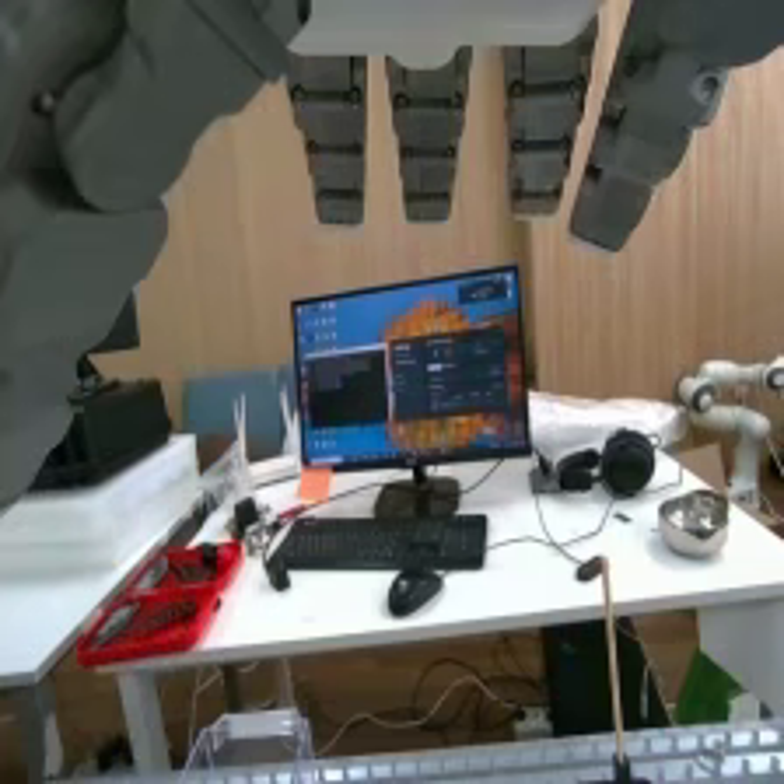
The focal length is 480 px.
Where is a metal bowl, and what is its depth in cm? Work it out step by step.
Position in the image: (694, 523)
Opposite edges: (659, 525), (726, 525)
Size in pixels = 726 − 659 = 67 px
Actual size ≈ 11.0 cm
Depth = focal length × actual size ÷ size in pixels = 480 × 11.0 ÷ 67 = 78.8 cm
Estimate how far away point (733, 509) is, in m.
0.935
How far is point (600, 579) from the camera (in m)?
0.813
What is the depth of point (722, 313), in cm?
258.3
